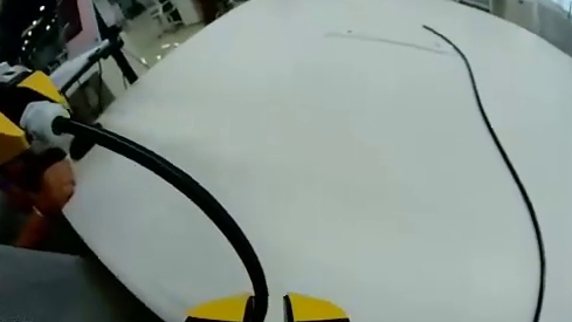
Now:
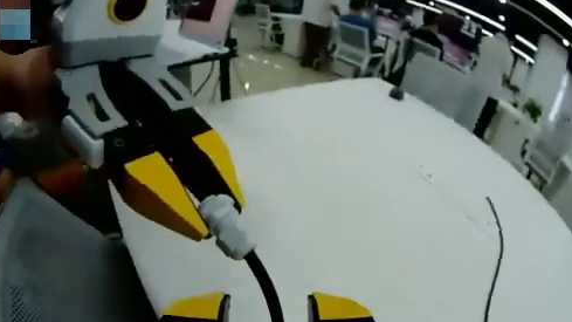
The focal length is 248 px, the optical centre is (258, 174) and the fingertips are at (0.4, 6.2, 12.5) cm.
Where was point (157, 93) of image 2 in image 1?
out of view
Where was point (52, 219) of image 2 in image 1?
[18, 262]
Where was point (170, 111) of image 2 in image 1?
[6, 84]
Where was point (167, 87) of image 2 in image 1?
[7, 73]
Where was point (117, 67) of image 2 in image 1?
out of view
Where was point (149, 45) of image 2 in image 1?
out of view
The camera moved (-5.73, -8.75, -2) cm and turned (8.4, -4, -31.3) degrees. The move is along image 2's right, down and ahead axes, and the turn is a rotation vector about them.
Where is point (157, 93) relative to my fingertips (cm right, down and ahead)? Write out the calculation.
Same point in image 1: out of view, so can't triangulate
Depth ≈ 14.3 cm
Right of the camera ≈ -6.5 cm
Down from the camera ≈ -5.2 cm
Offset = (right, down, depth) − fingertips = (-6.5, -5.2, 14.3) − (0.4, 6.2, 12.5) = (-6.9, -11.4, 1.8) cm
Would closing now pinch that exact spot? no
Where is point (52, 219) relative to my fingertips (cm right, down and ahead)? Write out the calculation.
Same point in image 1: (18, 262)
Lens distortion: too large to triangulate
Depth ≈ 21.7 cm
Right of the camera ≈ -24.9 cm
Down from the camera ≈ 5.4 cm
Offset = (right, down, depth) − fingertips = (-24.9, 5.4, 21.7) − (0.4, 6.2, 12.5) = (-25.3, -0.8, 9.2) cm
Would closing now pinch that exact spot? no
